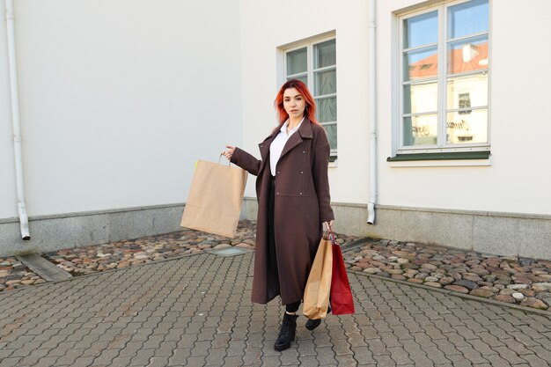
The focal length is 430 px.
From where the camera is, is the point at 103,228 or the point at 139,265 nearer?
the point at 139,265

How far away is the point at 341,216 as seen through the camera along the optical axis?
7.12 m

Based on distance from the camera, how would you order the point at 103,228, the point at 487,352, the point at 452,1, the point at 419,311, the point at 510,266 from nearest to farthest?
the point at 487,352, the point at 419,311, the point at 510,266, the point at 452,1, the point at 103,228

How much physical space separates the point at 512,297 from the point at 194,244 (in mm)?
4571

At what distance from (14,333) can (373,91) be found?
5.39 m

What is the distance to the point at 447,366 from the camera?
9.02ft

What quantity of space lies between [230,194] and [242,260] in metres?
2.68

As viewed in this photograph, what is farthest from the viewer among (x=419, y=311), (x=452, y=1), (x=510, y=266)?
(x=452, y=1)

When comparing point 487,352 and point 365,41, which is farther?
point 365,41

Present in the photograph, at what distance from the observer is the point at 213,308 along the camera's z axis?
400cm

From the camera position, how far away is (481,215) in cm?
555

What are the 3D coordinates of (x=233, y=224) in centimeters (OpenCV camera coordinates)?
(-32, 32, 328)

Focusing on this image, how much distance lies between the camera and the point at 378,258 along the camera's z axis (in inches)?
218

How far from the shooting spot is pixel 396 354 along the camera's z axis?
116 inches

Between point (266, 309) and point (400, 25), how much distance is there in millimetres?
4766

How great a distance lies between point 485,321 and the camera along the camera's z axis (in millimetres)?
3465

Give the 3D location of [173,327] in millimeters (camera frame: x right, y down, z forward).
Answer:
(-840, 1193, 3553)

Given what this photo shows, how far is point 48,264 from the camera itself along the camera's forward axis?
5.73m

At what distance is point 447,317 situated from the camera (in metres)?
3.59

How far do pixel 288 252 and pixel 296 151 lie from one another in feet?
2.33

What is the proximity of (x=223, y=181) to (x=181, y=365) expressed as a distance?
132 centimetres

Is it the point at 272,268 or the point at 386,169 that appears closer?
the point at 272,268

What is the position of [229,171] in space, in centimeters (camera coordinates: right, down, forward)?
(-36, -9, 331)
